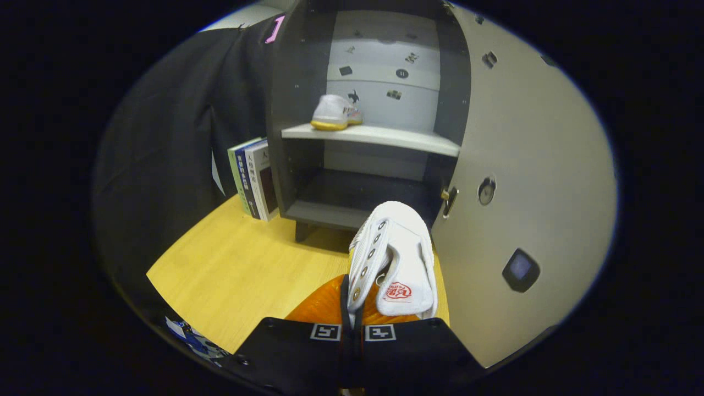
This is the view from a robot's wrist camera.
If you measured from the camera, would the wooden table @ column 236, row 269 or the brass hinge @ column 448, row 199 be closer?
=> The brass hinge.
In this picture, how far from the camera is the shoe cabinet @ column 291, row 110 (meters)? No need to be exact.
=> Roughly 0.30 meters.
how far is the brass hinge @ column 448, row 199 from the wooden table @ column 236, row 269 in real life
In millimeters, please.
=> Roughly 510 millimeters.
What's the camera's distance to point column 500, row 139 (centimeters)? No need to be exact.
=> Roughly 15 centimeters.
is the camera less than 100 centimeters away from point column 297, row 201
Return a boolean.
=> True
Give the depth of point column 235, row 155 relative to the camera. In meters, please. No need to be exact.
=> Roughly 0.39 meters.
